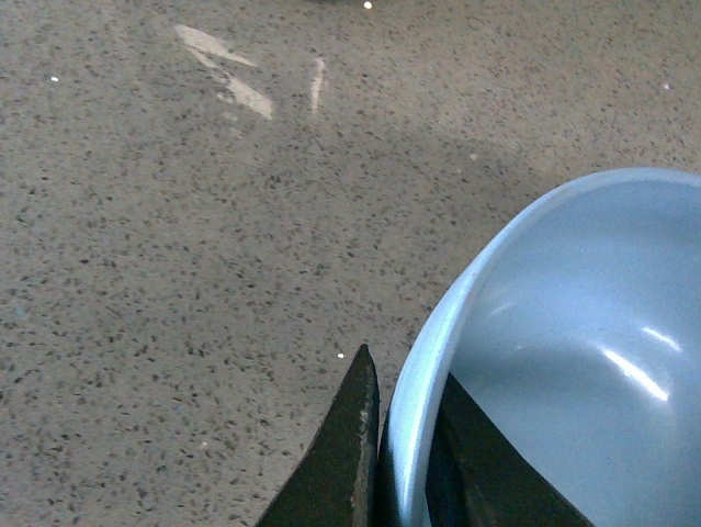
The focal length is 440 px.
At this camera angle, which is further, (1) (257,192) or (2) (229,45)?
(2) (229,45)

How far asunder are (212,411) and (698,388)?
0.159m

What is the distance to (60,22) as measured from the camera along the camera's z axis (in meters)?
0.212

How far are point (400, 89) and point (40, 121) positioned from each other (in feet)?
0.543

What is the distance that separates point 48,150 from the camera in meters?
0.189

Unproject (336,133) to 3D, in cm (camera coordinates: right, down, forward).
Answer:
(-0.7, -6.0, 20.3)

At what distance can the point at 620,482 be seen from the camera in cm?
12.6

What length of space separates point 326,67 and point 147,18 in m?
0.092

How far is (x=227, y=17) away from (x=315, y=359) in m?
0.176

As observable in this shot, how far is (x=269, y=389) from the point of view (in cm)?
16.4

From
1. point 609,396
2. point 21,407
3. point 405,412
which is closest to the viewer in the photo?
point 405,412

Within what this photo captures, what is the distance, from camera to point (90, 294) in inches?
6.70

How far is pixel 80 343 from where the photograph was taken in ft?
0.538

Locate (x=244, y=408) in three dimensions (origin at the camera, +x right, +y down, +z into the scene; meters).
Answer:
(-0.039, 0.054, 0.161)

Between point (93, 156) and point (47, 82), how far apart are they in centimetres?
4.7

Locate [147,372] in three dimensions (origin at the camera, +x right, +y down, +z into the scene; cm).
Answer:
(-7.6, 4.1, 16.2)

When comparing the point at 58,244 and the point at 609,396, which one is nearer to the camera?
the point at 609,396

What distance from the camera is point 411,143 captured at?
0.205m

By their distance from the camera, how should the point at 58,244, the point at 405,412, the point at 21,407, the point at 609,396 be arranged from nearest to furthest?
1. the point at 405,412
2. the point at 609,396
3. the point at 21,407
4. the point at 58,244

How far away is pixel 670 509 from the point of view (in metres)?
0.124

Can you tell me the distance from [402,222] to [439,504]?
128mm

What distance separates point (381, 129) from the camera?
206mm

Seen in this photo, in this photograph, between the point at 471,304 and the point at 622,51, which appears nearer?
the point at 471,304
